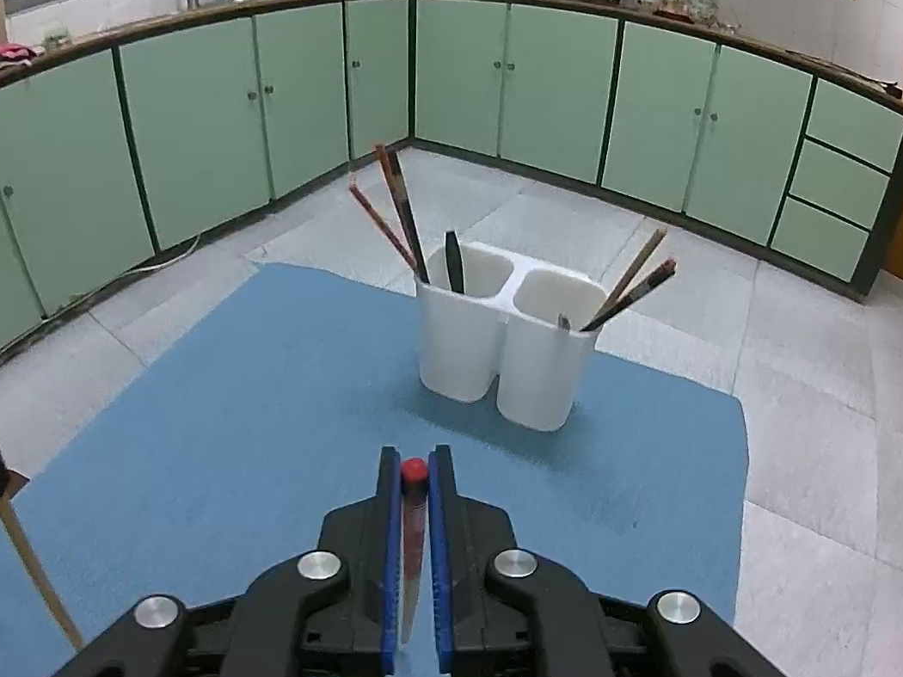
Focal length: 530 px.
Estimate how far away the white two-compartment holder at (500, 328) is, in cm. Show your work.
Actual span ≈ 14.0 cm
Edges: (419, 303), (586, 361)
Span in the image = √((586 - 419)² + (361 - 303)²) = 177 px
Depth = focal length · actual span / span in the image = 530 · 14.0 / 177 = 41.9 cm
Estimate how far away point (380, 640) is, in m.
0.07
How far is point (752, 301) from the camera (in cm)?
149.2
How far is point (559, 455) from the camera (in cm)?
42.7
